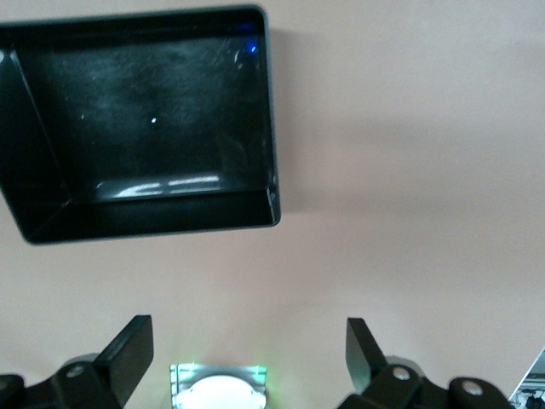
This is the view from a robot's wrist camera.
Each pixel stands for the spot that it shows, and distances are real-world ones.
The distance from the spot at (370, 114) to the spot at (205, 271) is 14.0 inches.
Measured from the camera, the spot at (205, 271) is 21.7 inches away.
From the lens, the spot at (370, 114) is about 17.8 inches away.
